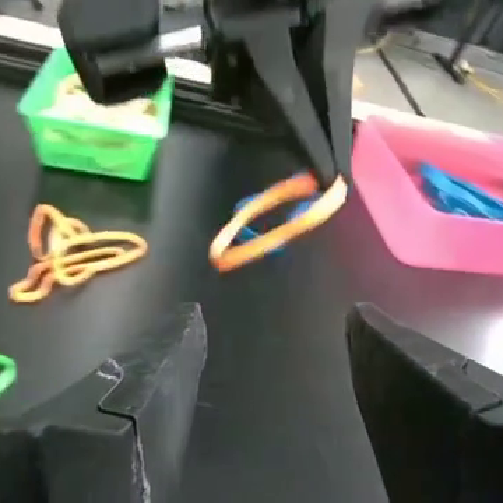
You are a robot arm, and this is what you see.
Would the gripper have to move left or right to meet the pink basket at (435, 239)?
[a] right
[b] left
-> [a]
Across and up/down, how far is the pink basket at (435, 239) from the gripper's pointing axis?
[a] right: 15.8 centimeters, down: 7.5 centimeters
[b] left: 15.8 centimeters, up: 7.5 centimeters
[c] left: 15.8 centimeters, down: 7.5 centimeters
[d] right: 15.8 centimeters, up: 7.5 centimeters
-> [a]
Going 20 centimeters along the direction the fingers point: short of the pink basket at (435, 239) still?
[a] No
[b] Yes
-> [b]
